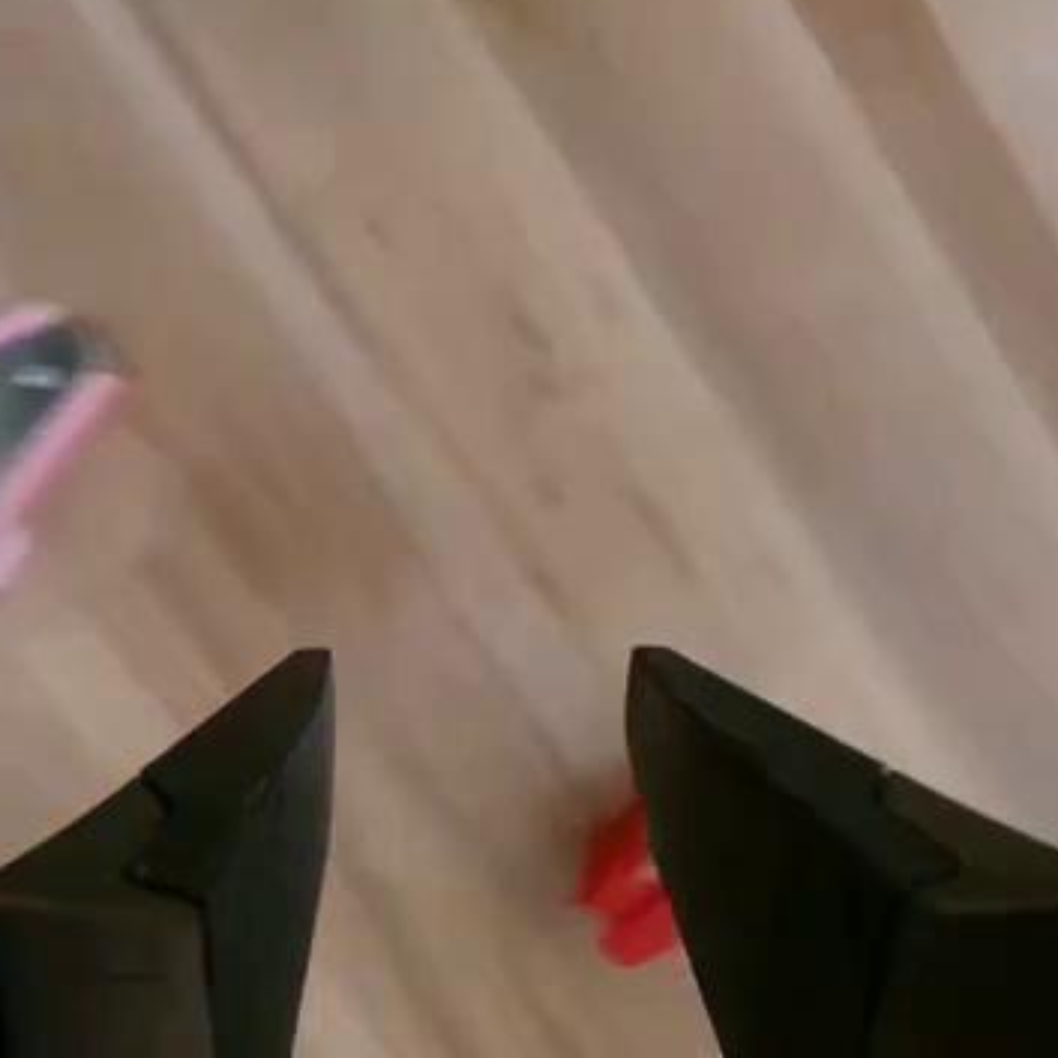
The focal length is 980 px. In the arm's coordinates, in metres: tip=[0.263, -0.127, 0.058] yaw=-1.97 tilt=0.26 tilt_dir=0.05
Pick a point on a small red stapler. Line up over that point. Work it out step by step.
Small red stapler: at (627, 882)
Spot straight below the gripper: (508, 576)
Error right in the image ≈ 0.022 m
Error up in the image ≈ -0.055 m
Image right, in the arm's axes = (cos(yaw), sin(yaw)) = (cos(-1.97), sin(-1.97)) = (-0.389, -0.921)
Image up, in the arm's axes = (-sin(yaw), cos(yaw)) = (0.921, -0.389)
Move = error right × image right + error up × image up = 0.022 × (-0.389, -0.921) + (-0.055) × (0.921, -0.389) = (-0.059, 0.001) m
New position = tip + move = (0.263, -0.127) + (-0.059, 0.001) = (0.204, -0.126) m
Distance to move = √((-0.059)² + 0.001²) = 0.059 m
Lined up before the move (within 0.02 m)? 0.059 ≥ 0.02, so no
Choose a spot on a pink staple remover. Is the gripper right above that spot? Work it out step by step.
Pink staple remover: at (10, 412)
Spot straight below the gripper: (508, 576)
Error right in the image ≈ -0.092 m
Error up in the image ≈ 0.030 m
Image right, in the arm's axes = (cos(yaw), sin(yaw)) = (cos(-1.97), sin(-1.97)) = (-0.389, -0.921)
Image up, in the arm's axes = (-sin(yaw), cos(yaw)) = (0.921, -0.389)
Move = error right × image right + error up × image up = -0.092 × (-0.389, -0.921) + 0.030 × (0.921, -0.389) = (0.063, 0.073) m
New position = tip + move = (0.263, -0.127) + (0.063, 0.073) = (0.326, -0.054) m
Distance to move = √(0.063² + 0.073²) = 0.096 m
Lined up (within 0.02 m)? 0.096 ≥ 0.02, so no
